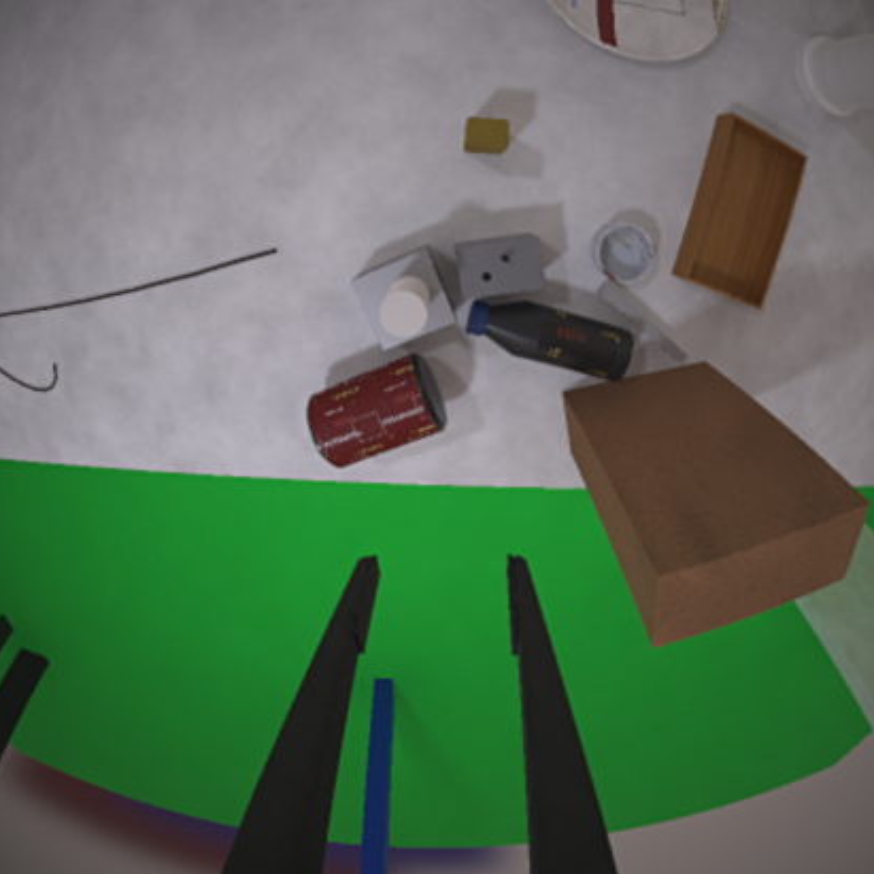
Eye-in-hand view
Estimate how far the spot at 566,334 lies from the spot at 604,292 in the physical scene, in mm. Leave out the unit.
63
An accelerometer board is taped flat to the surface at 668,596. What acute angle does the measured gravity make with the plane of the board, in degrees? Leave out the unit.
88
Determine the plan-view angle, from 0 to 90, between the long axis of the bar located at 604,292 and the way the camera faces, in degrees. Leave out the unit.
58
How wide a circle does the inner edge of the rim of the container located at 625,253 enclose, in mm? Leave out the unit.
48
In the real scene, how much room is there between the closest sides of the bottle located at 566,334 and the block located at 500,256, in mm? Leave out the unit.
6
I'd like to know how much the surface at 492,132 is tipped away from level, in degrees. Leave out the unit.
0
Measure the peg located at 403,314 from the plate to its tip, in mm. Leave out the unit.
62
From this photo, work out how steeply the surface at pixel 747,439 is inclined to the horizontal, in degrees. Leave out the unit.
90
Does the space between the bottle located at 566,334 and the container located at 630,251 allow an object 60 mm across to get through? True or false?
False.
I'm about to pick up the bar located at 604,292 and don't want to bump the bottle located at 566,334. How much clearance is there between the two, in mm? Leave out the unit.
11
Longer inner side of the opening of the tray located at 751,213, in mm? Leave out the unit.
161
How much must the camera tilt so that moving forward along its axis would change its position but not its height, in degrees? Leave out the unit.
62
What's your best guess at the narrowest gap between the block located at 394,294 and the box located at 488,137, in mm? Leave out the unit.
87
